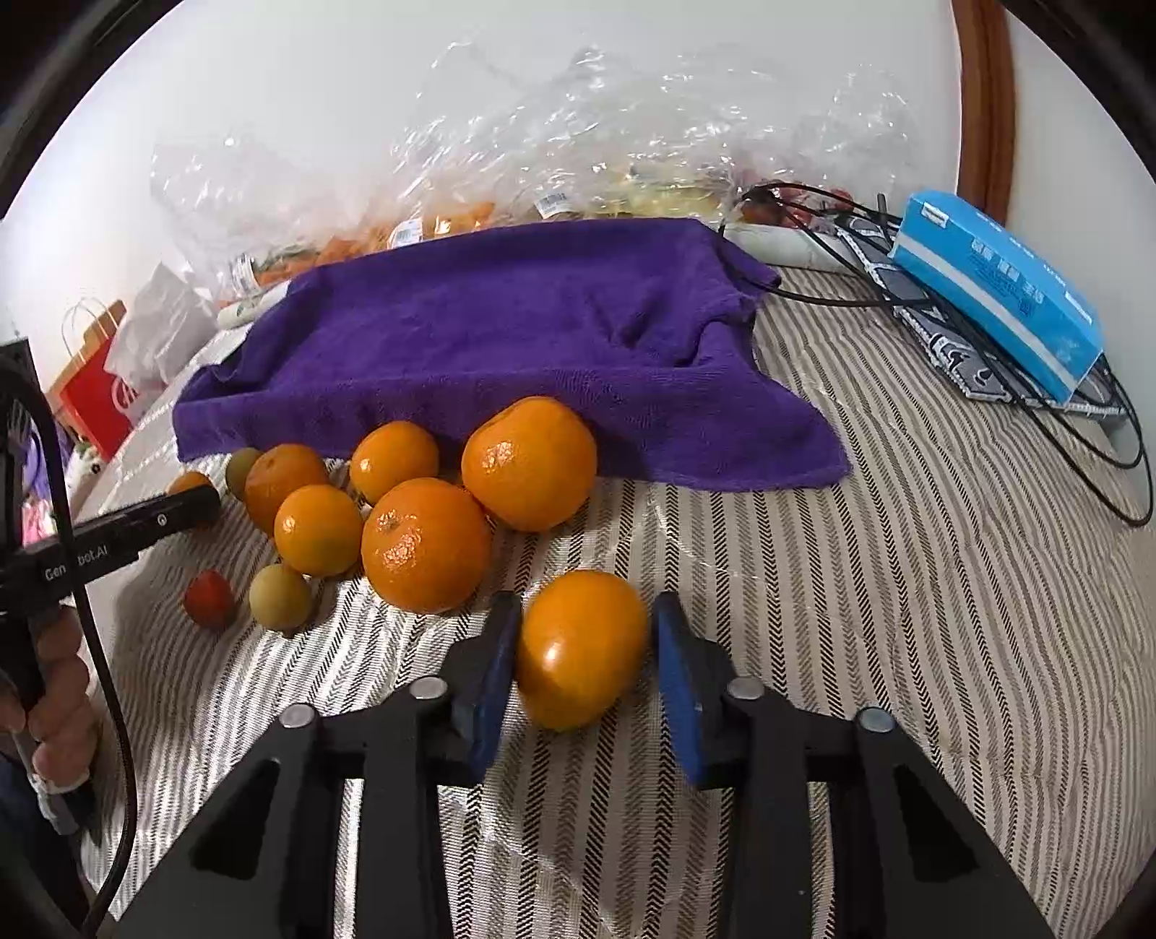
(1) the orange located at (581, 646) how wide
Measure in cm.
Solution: The orange located at (581, 646): about 3.1 centimeters.
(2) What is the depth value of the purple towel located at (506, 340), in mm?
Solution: Estimated at 232 millimeters.
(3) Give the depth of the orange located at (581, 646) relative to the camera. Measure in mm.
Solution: I'd say 96 millimeters.
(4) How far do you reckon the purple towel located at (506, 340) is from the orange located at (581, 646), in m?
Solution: Close to 0.184 meters.
